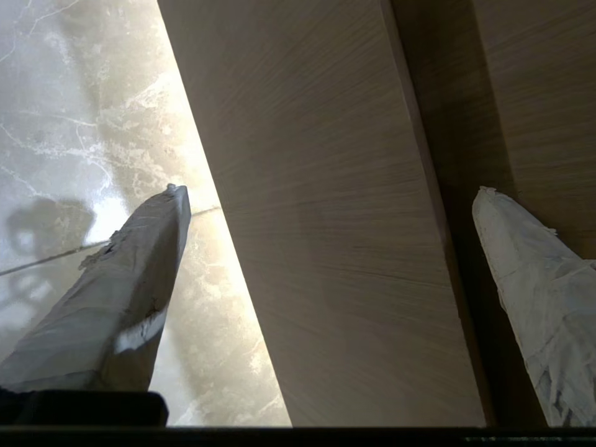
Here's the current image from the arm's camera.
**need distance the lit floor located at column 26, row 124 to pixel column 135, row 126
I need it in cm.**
Approx. 11.5 centimetres.

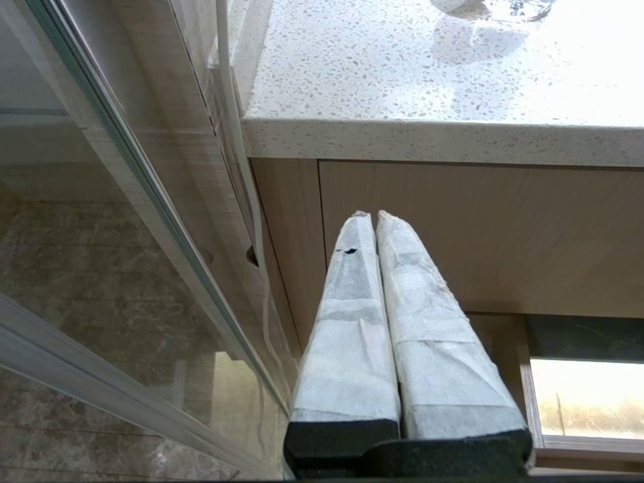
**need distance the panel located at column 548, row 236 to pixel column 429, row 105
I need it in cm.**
Approx. 23.0 centimetres.

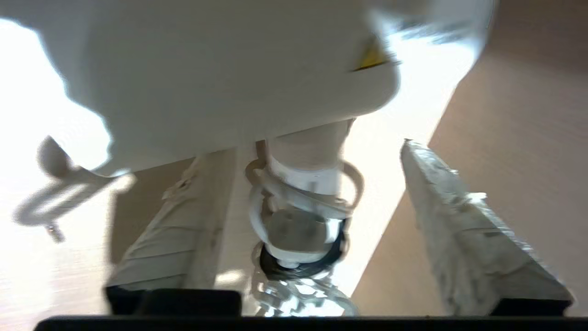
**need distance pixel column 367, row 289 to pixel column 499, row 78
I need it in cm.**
Approx. 16.6 centimetres.

